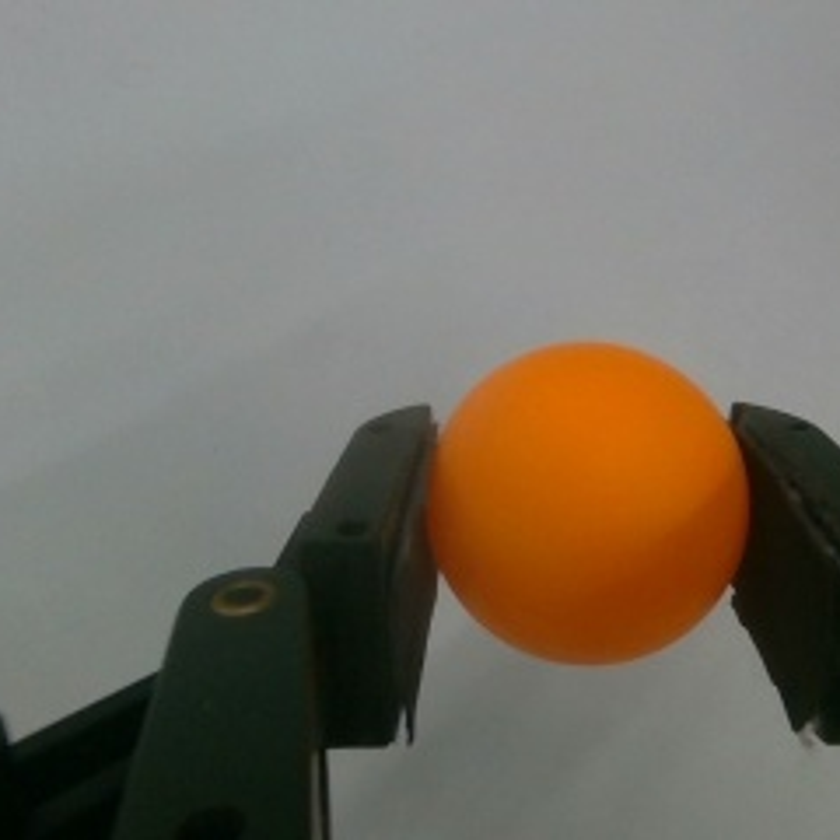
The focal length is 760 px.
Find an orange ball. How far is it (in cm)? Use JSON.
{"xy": [586, 512], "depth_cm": 7.7}
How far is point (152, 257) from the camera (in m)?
0.20
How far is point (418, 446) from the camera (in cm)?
9.2
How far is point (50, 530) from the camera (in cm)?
16.3
